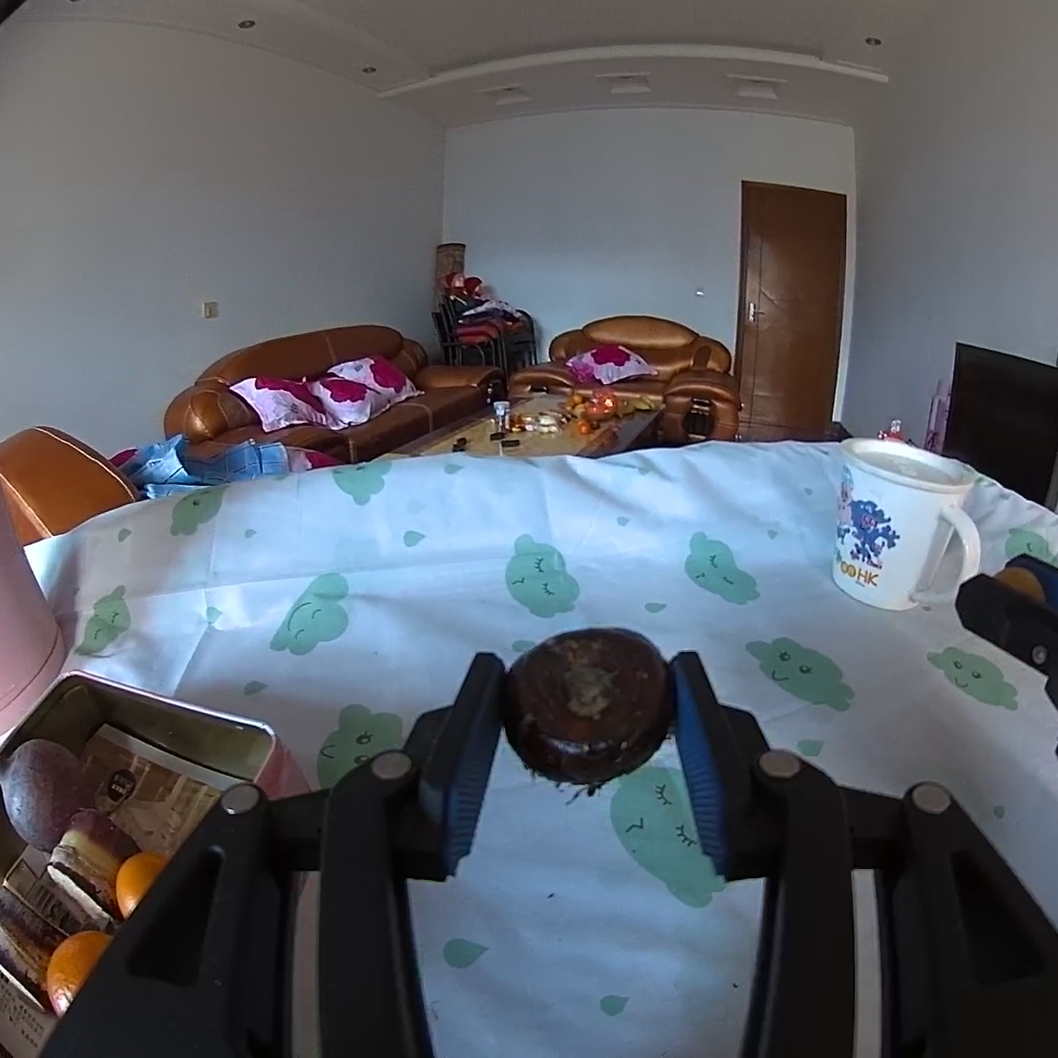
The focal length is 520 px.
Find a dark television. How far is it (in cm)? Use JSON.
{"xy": [1012, 409], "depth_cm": 115.0}
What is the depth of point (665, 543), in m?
0.358
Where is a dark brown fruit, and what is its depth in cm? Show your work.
Position in the image: (588, 707)
Opposite edges: (505, 727), (670, 688)
Size in the image = sqrt((670 - 505)^2 + (727 - 688)^2) = 170 px
True size: about 3.6 cm
Depth = focal length * true size / size in the image = 520 * 3.6 / 170 = 11.0 cm
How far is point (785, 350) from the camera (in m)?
3.854
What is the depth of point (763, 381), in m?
3.993
